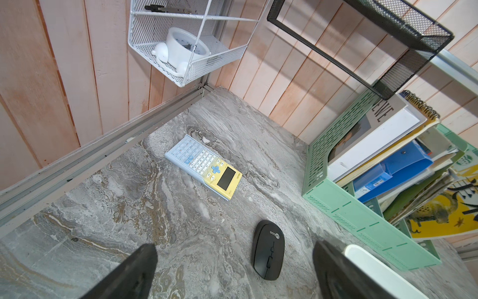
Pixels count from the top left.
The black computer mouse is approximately 5.8 cm in width.
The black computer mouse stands 3.0 cm high.
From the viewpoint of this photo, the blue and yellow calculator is 36.2 cm away.
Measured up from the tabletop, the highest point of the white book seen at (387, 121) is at 26.7 cm.
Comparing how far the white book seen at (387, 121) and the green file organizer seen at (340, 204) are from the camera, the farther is the green file organizer.
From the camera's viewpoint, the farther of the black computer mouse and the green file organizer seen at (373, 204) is the green file organizer.
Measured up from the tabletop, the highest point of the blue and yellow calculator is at 1.8 cm.
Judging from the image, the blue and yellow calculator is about 15.8 cm long.
